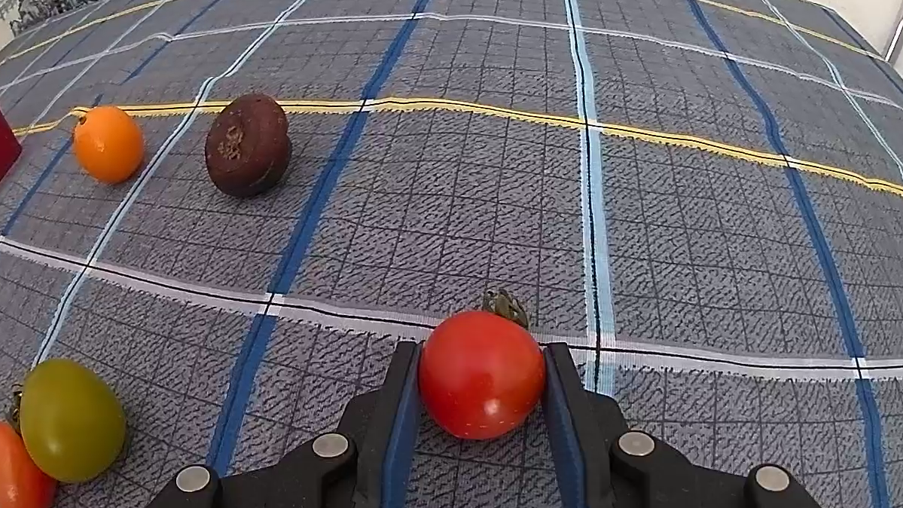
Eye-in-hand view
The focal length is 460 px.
(1) A gripper starting at the camera moves straight at a fixed speed. Which of the dark brown fruit at pixel 246,140 or the red tomato at pixel 480,365 takes less time to reach?
Solution: the red tomato
(2) A robot ignoring depth compares the image sizes of the red tomato at pixel 480,365 and the dark brown fruit at pixel 246,140. Would it overestimate or underestimate the true size of the dark brown fruit at pixel 246,140 relative to the red tomato at pixel 480,365?
Solution: underestimate
(3) Pushing the dark brown fruit at pixel 246,140 leftward: does that bring it nearer the image centre?
Solution: no
(4) If the red tomato at pixel 480,365 is dragged toward the dark brown fruit at pixel 246,140, which side of the red tomato at pixel 480,365 trails, right or left?
Solution: right
(5) Trimming the image from the top edge downward, which of the dark brown fruit at pixel 246,140 or the red tomato at pixel 480,365 stays visible longer?
Solution: the red tomato
